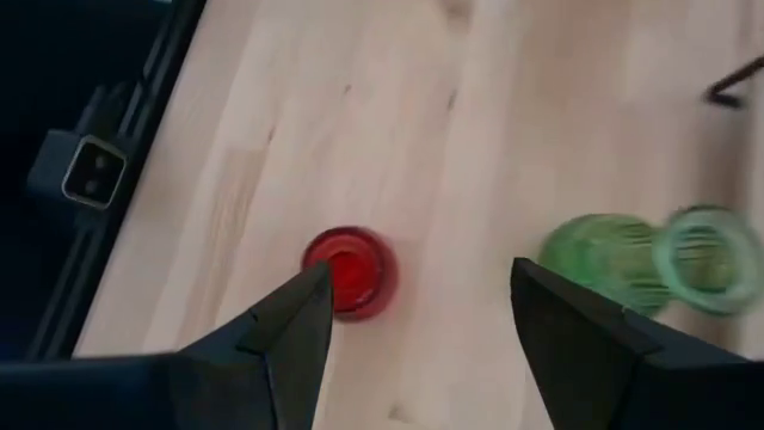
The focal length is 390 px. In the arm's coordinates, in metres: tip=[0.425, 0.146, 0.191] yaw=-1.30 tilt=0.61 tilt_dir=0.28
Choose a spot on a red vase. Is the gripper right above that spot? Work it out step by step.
Red vase: at (347, 274)
Where the gripper would land: (398, 304)
Offset right in the picture ≈ -0.030 m
Offset up in the picture ≈ 0.012 m
Picture right, in the arm's axes = (cos(yaw), sin(yaw)) = (cos(-1.30), sin(-1.30)) = (0.267, -0.964)
Picture up, in the arm's axes = (-sin(yaw), cos(yaw)) = (0.964, 0.267)
Move = offset right · picture right + offset up · picture up = -0.030 · (0.267, -0.964) + 0.012 · (0.964, 0.267) = (0.004, 0.032) m
Target = tip + move = (0.425, 0.146) + (0.004, 0.032) = (0.429, 0.178) m
Distance to move = √(0.004² + 0.032²) = 0.032 m
Lined up (within 0.02 m)? 0.032 ≥ 0.02, so no
